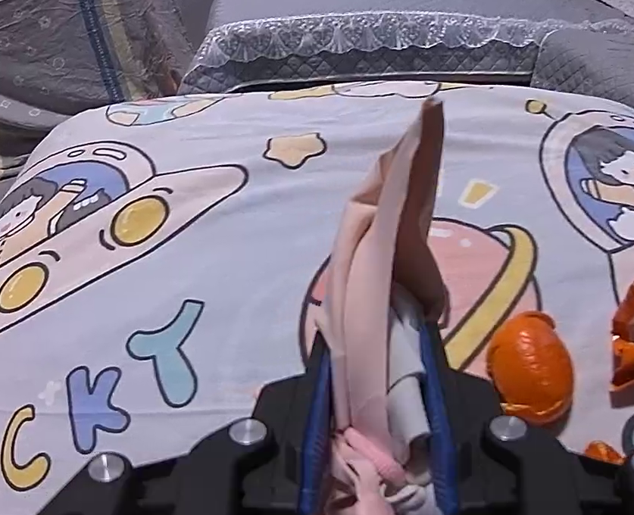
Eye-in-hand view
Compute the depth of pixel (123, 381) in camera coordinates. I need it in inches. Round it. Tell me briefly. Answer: Roughly 10 inches.
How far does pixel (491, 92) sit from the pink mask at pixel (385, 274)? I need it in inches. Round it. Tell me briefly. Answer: Straight line: 17 inches.
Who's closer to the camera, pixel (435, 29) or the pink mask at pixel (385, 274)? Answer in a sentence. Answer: The pink mask at pixel (385, 274) is closer.
